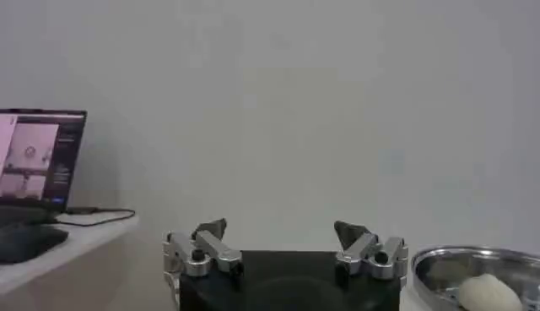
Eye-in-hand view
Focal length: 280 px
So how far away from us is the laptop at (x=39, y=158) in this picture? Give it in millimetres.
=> ~696 mm
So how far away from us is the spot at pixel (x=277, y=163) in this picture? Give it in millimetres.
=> ~716 mm
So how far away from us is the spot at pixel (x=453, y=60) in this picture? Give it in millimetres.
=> ~617 mm
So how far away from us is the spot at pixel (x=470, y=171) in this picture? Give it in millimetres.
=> ~632 mm
